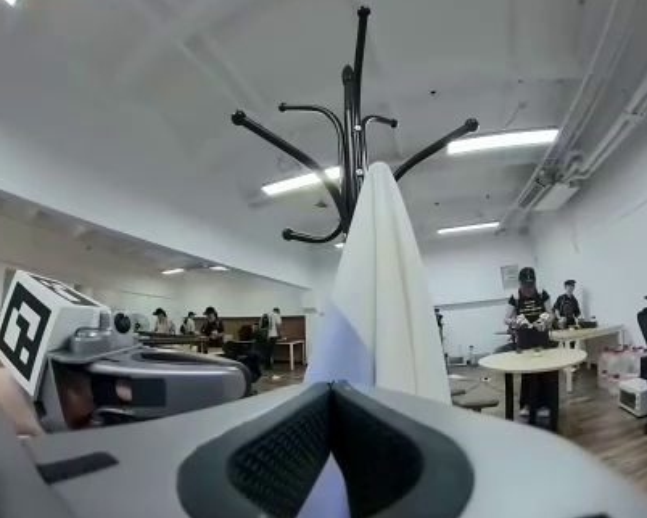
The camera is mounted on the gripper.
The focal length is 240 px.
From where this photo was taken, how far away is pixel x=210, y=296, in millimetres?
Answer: about 5577 mm
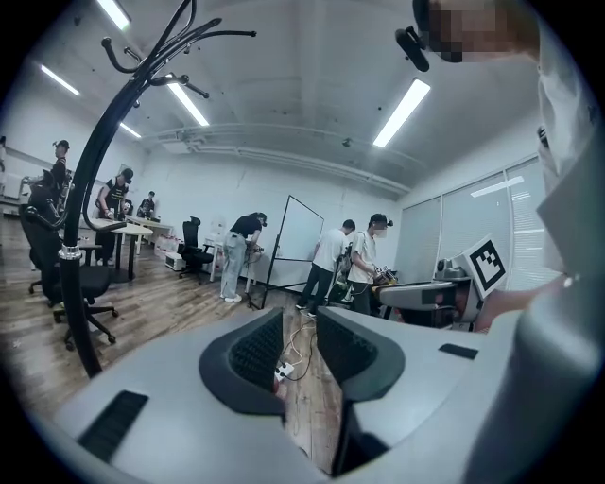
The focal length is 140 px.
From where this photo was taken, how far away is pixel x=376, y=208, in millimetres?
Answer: about 3201 mm
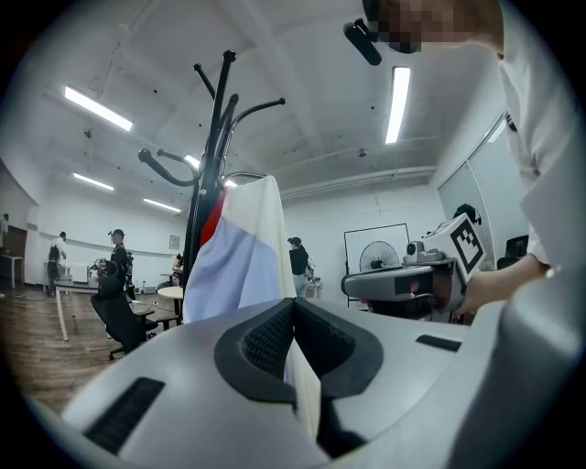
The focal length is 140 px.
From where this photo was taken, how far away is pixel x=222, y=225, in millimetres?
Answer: about 220 mm
